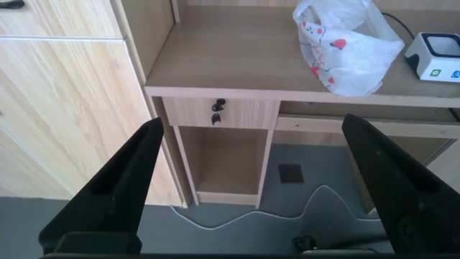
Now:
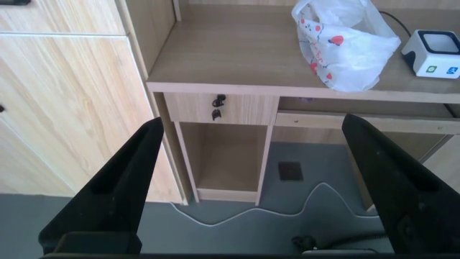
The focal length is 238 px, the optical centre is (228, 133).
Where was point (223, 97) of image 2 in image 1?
[223, 101]
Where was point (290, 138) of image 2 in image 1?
[290, 140]
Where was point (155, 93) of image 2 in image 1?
[153, 98]
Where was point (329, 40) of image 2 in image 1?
[331, 43]
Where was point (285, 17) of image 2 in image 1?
[286, 18]
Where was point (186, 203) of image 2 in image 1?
[186, 206]
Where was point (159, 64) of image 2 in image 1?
[157, 67]
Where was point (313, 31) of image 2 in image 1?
[314, 34]
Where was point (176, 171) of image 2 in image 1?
[175, 175]
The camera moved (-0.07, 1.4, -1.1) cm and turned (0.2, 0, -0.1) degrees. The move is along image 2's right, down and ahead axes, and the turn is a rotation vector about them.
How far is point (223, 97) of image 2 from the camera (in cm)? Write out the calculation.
Match in image 1: (223, 101)
Lens distortion: small
With the camera's turn undone = (223, 101) rotated by (-0.2, 0, 0.1) degrees = (223, 102)
Parallax in y = 102 − 97 = 5 px, too small to triangulate
Depth ≈ 57.8 cm
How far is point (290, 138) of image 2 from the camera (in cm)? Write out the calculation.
Match in image 1: (290, 140)
Lens distortion: small
With the camera's turn undone = (290, 140) rotated by (-0.2, 0, 0.1) degrees = (290, 141)
Parallax in y = 141 − 138 = 3 px, too small to triangulate
Depth ≈ 124.2 cm
